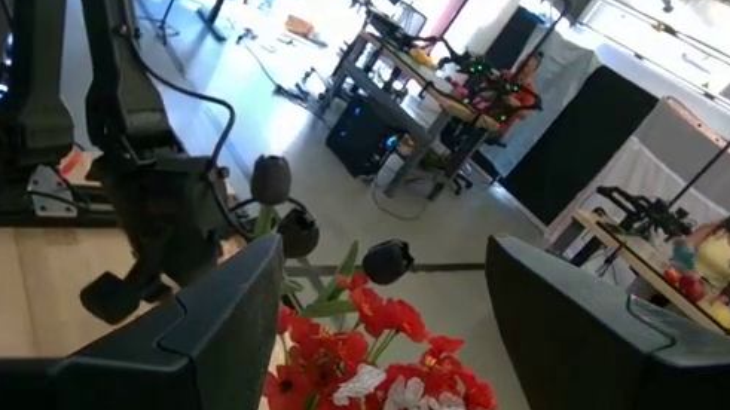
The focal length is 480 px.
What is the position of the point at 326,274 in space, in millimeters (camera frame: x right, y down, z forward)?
(-195, 340, 2427)

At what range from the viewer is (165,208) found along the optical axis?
1.555 feet

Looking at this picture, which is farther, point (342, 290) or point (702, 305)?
point (702, 305)

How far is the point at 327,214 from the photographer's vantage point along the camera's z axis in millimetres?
2918

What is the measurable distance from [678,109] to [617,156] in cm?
62.9

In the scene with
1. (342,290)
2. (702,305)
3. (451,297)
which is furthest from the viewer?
(451,297)

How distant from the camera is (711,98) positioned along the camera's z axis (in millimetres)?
4361

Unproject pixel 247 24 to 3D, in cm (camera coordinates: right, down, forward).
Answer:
(-114.8, -176.0, 458.3)

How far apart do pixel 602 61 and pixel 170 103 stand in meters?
4.089

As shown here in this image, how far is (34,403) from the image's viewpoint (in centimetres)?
3.4

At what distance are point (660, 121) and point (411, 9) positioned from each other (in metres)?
2.437

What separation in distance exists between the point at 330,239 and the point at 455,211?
1773 mm

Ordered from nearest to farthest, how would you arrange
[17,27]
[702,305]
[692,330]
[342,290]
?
1. [692,330]
2. [342,290]
3. [17,27]
4. [702,305]

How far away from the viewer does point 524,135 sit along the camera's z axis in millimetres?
4974

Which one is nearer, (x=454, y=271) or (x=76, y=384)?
(x=76, y=384)

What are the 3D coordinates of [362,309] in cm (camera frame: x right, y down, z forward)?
(-0.3, 7.9, 37.5)

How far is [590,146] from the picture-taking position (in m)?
4.674

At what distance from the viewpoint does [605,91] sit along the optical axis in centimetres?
460.7

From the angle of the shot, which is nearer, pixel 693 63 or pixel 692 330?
pixel 692 330

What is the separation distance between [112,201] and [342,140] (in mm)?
3202

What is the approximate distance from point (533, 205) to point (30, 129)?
491.4 centimetres

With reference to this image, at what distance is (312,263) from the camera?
2431 millimetres

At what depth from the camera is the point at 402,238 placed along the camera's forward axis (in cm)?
324.5
